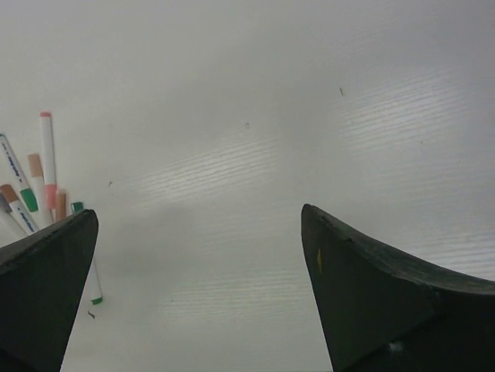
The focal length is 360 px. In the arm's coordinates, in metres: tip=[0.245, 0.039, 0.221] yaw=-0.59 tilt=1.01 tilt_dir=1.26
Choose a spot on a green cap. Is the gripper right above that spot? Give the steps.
Green cap: at (28, 195)
Where the gripper would land: (292, 204)
Gap right in the picture ≈ -0.336 m
Gap up in the picture ≈ 0.011 m
Picture right, in the arm's axes = (cos(yaw), sin(yaw)) = (cos(-0.59), sin(-0.59)) = (0.831, -0.556)
Picture up, in the arm's axes = (-sin(yaw), cos(yaw)) = (0.556, 0.831)
Move = gap right × picture right + gap up × picture up = -0.336 × (0.831, -0.556) + 0.011 × (0.556, 0.831) = (-0.273, 0.196) m
New position = tip + move = (0.245, 0.039) + (-0.273, 0.196) = (-0.028, 0.235) m
Distance to move = √((-0.273)² + 0.196²) = 0.336 m
Lined up (within 0.02 m)? 0.336 ≥ 0.02, so no
